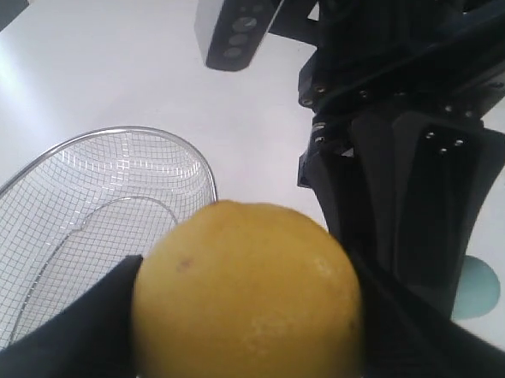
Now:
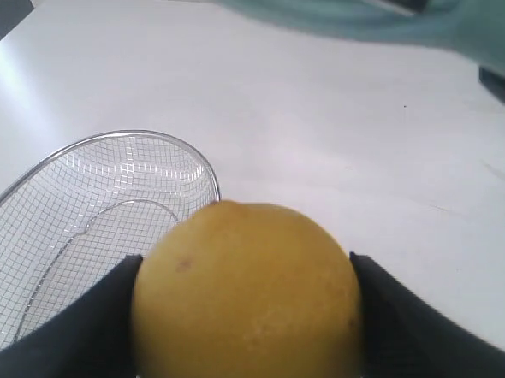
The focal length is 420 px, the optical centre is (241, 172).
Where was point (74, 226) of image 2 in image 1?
[71, 222]
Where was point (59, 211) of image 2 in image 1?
[55, 208]
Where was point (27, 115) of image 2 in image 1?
[23, 111]
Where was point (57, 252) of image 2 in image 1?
[54, 249]
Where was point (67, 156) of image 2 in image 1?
[62, 153]
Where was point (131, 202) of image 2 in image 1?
[127, 198]
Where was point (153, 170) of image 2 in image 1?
[149, 167]
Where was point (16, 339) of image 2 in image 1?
[13, 336]
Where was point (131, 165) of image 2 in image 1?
[127, 161]
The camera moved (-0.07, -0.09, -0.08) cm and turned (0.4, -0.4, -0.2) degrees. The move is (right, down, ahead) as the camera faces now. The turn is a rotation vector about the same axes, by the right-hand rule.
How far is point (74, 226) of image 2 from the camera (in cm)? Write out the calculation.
Match in image 1: (71, 222)
Lens distortion: small
With the camera's turn undone = (71, 222) rotated by (-0.4, 0.4, 0.2) degrees = (74, 224)
Shift in y = 224 - 226 = -2 px, too small to triangulate
Depth by eye ~ 41.7 cm
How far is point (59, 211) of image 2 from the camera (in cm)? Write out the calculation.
Match in image 1: (55, 208)
Lens distortion: small
With the camera's turn undone = (55, 208) rotated by (-0.4, 0.4, 0.2) degrees = (58, 210)
Shift in x = 58 - 59 = -1 px, too small to triangulate
Depth by eye ~ 41.2 cm
